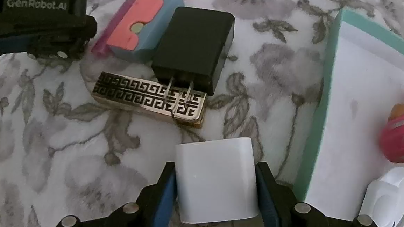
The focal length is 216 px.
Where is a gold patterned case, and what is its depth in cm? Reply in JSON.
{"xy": [148, 98], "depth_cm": 13.2}
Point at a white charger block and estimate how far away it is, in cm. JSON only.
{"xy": [215, 179], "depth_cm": 10.1}
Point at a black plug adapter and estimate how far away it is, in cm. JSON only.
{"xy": [194, 48], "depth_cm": 12.5}
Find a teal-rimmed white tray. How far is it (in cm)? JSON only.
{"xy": [331, 67], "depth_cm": 11.9}
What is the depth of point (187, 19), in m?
0.132
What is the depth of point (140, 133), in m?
0.140
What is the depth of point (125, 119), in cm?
14.4
